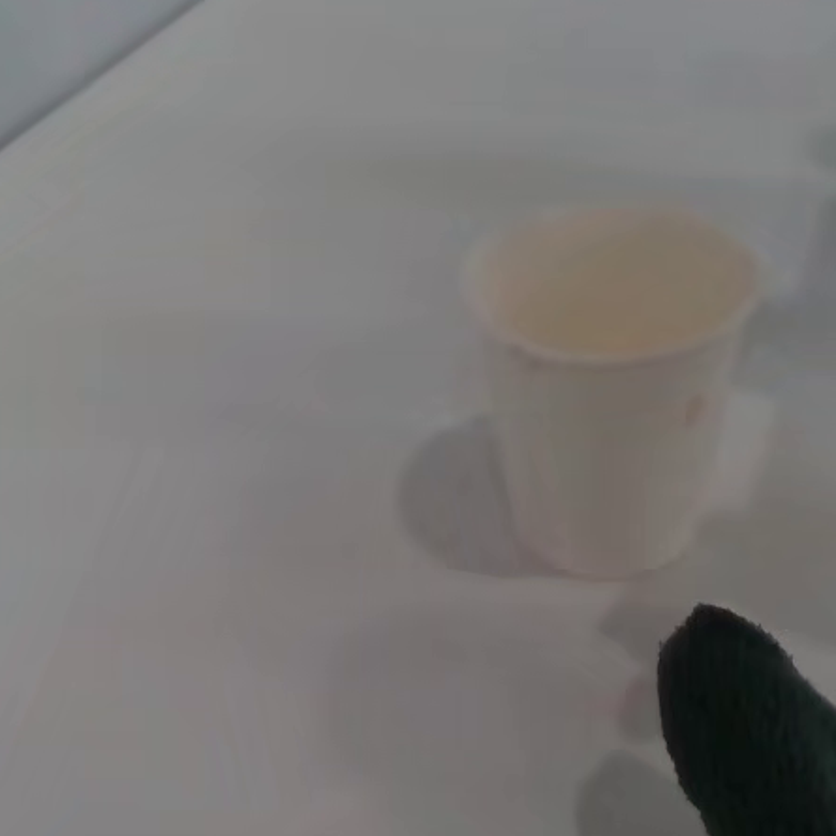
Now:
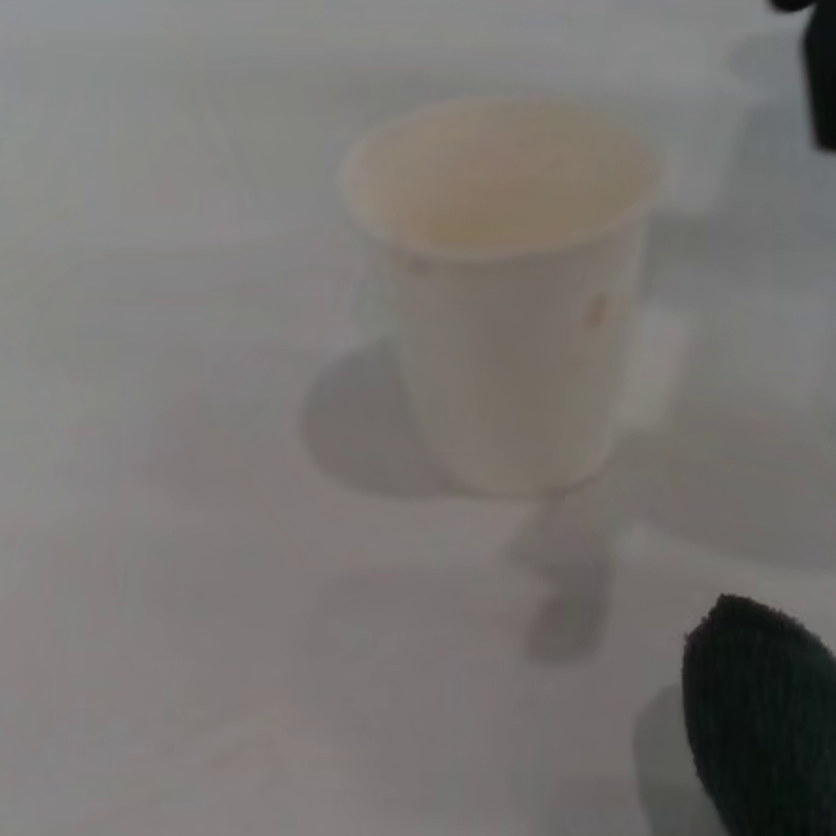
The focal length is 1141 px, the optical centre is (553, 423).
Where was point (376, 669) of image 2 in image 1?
[472, 742]
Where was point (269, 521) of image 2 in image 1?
[369, 592]
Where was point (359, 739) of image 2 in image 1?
[457, 809]
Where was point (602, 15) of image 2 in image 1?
[676, 106]
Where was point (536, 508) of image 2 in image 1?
[620, 589]
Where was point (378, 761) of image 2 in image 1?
[475, 832]
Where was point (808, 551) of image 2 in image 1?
out of view
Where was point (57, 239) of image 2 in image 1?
[166, 312]
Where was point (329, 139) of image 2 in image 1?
[419, 222]
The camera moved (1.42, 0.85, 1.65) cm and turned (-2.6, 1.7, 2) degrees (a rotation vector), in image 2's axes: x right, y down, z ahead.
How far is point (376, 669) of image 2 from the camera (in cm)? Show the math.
Same point in image 1: (472, 742)
Lens distortion: small
With the camera's turn undone = (472, 742) rotated by (2.6, -1.7, -2) degrees = (449, 691)
Shift in x = 449 - 376 = 73 px
Pixels from centre = 449 - 553 = -104 px
Depth = (focal length * move right - pixels from centre * move ahead) / shift = (1141 * 1.42 - (-104) * 1.65) / 73 = (1620.22 - (-171.6)) / 73 = 1791.82 / 73 = 24.5 cm
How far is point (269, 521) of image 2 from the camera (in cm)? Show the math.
Same point in image 1: (369, 592)
Lens distortion: small
With the camera's turn undone = (369, 592) rotated by (2.6, -1.7, -2) degrees = (340, 547)
Shift in x = 340 - 269 = 71 px
Pixels from centre = 340 - 553 = -213 px
Depth = (focal length * move right - pixels from centre * move ahead) / shift = (1141 * 1.42 - (-213) * 1.65) / 71 = (1620.22 - (-351.45)) / 71 = 1971.67 / 71 = 27.8 cm
